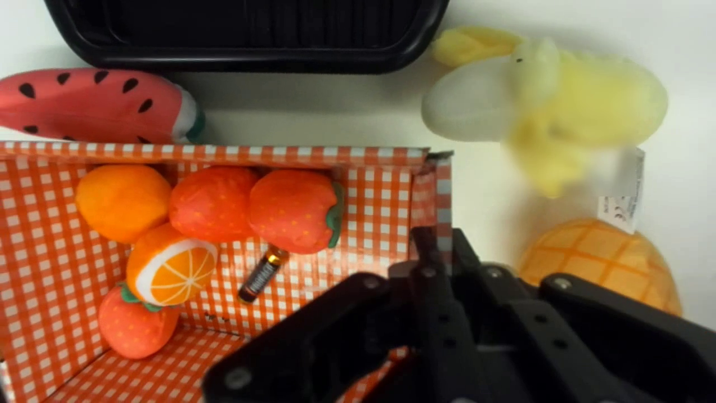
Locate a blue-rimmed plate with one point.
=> I'd need a view that shows the blue-rimmed plate, and this one doesn't.
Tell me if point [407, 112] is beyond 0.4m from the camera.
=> No
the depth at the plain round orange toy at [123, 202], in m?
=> I'd say 0.233m.
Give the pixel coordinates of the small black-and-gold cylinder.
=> [262, 277]
